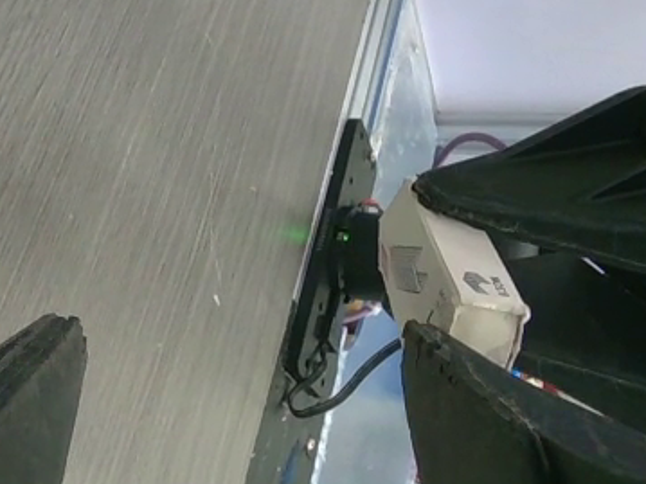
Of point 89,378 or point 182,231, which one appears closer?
point 89,378

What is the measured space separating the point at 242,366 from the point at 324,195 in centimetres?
15.7

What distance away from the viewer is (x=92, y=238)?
0.835ft

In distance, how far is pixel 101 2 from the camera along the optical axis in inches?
9.82

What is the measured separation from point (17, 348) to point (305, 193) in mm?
352

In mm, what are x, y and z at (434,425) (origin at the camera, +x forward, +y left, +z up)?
(122, -19, -31)

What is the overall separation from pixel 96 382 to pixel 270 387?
7.03 inches

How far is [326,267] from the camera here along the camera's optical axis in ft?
1.583

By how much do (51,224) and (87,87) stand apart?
0.051m

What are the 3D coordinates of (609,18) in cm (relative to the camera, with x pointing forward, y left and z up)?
(67.9, -26.4, 20.7)

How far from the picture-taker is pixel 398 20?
0.635 metres

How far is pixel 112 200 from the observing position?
10.39 inches

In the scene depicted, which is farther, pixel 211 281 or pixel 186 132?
pixel 211 281

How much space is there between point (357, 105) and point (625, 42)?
315mm

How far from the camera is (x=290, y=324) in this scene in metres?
0.451

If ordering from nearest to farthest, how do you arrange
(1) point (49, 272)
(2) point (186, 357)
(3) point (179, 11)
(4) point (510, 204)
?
(4) point (510, 204), (1) point (49, 272), (3) point (179, 11), (2) point (186, 357)

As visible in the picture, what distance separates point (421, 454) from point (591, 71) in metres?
0.694

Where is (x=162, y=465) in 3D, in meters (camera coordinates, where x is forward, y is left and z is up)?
(0.313, 0.072, -0.101)

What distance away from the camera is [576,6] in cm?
67.2

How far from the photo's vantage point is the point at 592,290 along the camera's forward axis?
0.209 meters

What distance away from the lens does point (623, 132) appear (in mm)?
202

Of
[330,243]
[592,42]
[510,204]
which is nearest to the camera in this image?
[510,204]

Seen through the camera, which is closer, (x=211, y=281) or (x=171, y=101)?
(x=171, y=101)
